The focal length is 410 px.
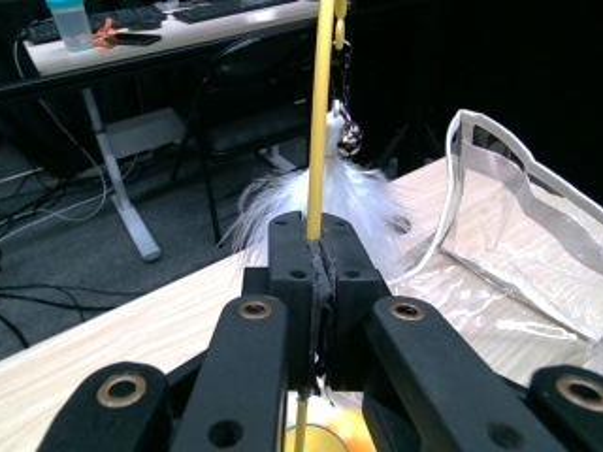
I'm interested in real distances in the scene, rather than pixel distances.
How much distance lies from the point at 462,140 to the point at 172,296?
372 millimetres

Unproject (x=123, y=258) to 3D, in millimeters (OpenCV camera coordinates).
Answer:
(-686, 127, 1524)

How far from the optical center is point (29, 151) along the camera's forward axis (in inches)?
70.93

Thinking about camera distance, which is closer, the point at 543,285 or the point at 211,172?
the point at 543,285

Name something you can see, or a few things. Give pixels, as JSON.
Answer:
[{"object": "feather tuft", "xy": [357, 198]}, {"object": "yellow rod", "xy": [321, 113]}, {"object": "pouch", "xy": [534, 247]}]

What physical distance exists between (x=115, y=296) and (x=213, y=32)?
0.91 metres

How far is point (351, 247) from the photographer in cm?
9.4

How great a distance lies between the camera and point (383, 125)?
164.2 cm

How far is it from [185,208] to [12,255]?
2.331ft

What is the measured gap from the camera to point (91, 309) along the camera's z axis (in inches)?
52.06

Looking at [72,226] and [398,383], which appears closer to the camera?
[398,383]

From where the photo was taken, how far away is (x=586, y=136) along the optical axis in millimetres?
1083

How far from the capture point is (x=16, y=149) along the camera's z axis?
183.4cm

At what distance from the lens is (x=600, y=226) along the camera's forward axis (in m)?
0.33

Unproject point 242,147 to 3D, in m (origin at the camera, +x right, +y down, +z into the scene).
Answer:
(-0.200, -0.260, 1.352)

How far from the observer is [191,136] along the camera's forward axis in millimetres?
1354

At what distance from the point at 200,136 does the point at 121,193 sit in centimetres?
56.5
